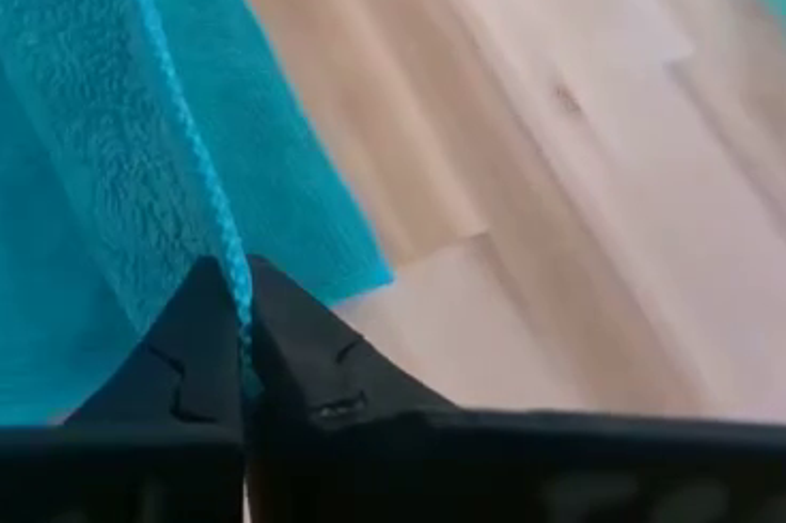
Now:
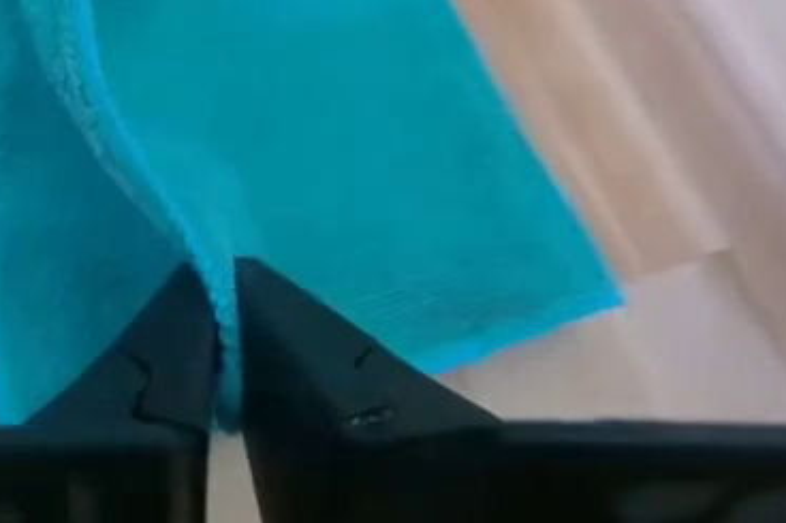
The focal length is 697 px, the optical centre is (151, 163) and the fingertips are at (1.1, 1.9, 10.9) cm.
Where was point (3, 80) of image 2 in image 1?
out of view
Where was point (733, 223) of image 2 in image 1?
[490, 208]
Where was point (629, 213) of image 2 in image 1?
[401, 200]
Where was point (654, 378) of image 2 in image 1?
[420, 353]
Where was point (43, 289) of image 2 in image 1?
out of view
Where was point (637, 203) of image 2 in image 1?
[408, 191]
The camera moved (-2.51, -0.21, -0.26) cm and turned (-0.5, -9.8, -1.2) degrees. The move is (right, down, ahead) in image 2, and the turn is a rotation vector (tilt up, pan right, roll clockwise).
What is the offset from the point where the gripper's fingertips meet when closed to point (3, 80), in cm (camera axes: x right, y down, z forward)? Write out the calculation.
In image 1: out of view, so can't triangulate
Estimated depth ≈ 18.1 cm
Right of the camera = (x − centre x) × depth ÷ focal length = (3 − 151) × 18.1 ÷ 697 = -3.8 cm
Down from the camera = (y − centre y) × depth ÷ focal length = (80 − 163) × 18.1 ÷ 697 = -2.2 cm
From the fingertips = (right, down, depth) − fingertips = (-3.8, -2.2, 18.1) − (1.1, 1.9, 10.9) = (-4.9, -4.1, 7.2) cm
Would closing now pinch that exact spot? no
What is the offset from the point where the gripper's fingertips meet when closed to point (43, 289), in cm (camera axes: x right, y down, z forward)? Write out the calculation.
In image 1: out of view, so can't triangulate
Estimated depth ≈ 16.3 cm
Right of the camera = (x − centre x) × depth ÷ focal length = (43 − 151) × 16.3 ÷ 697 = -2.5 cm
Down from the camera = (y − centre y) × depth ÷ focal length = (289 − 163) × 16.3 ÷ 697 = 2.9 cm
From the fingertips = (right, down, depth) − fingertips = (-2.5, 2.9, 16.3) − (1.1, 1.9, 10.9) = (-3.6, 1.0, 5.4) cm
Would closing now pinch that exact spot? no
